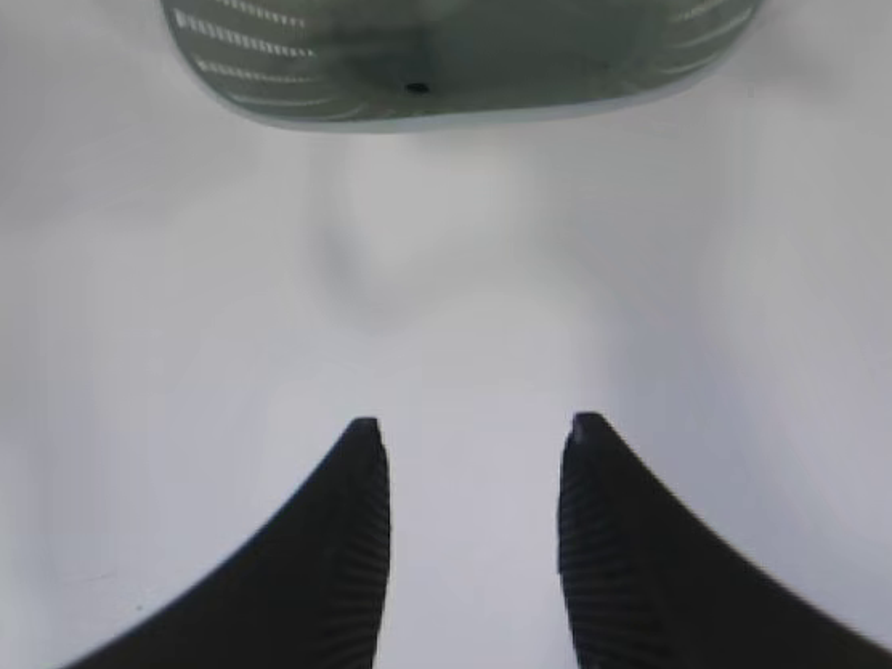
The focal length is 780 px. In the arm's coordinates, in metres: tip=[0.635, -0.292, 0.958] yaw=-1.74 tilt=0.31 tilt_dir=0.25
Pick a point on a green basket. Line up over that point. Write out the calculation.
Green basket: pixel (307, 18)
Going straight down, the gripper lands at: (519, 281)
Error right in the image ≈ -0.073 m
Error up in the image ≈ 0.091 m
Image right, in the arm's axes = (cos(yaw), sin(yaw)) = (cos(-1.74), sin(-1.74)) = (-0.168, -0.986)
Image up, in the arm's axes = (-sin(yaw), cos(yaw)) = (0.986, -0.168)
Move = error right × image right + error up × image up = -0.073 × (-0.168, -0.986) + 0.091 × (0.986, -0.168) = (0.102, 0.057) m
Target = tip + move = (0.635, -0.292) + (0.102, 0.057) = (0.737, -0.235) m
Length of the move = √(0.102² + 0.057²) = 0.117 m
Lined up to begin with (within 0.02 m)? 0.117 ≥ 0.02, so no
